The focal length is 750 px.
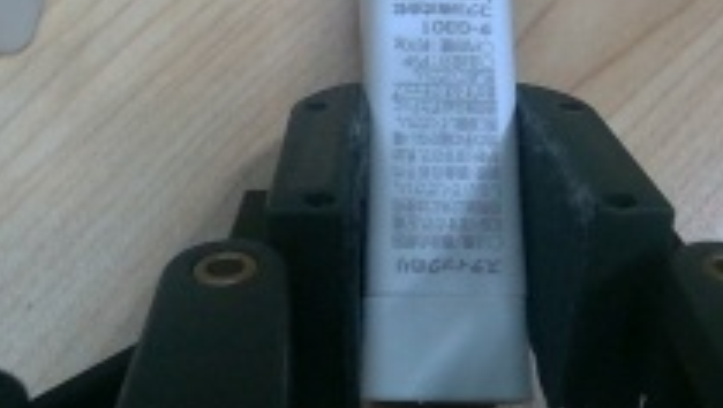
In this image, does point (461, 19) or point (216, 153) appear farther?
point (216, 153)

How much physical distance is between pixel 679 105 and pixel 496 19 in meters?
0.044

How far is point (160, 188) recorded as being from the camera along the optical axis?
114 mm

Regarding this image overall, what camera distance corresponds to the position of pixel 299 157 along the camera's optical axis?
0.084 meters

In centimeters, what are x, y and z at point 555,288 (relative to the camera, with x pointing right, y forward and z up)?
(2.1, 8.2, -0.9)

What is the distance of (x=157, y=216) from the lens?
4.44 inches

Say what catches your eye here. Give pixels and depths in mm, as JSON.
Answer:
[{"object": "tube", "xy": [437, 60], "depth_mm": 91}]

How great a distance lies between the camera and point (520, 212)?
91 millimetres

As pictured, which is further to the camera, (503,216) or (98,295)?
(98,295)

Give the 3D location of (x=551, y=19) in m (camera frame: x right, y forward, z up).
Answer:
(0.032, 0.123, 0.031)

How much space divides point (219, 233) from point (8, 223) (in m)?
0.032

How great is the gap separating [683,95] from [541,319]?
0.055m

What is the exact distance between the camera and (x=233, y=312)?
6.7 cm

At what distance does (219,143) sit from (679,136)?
72 millimetres

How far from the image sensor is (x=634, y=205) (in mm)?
73

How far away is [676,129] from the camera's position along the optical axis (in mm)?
118

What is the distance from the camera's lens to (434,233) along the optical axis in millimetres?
89
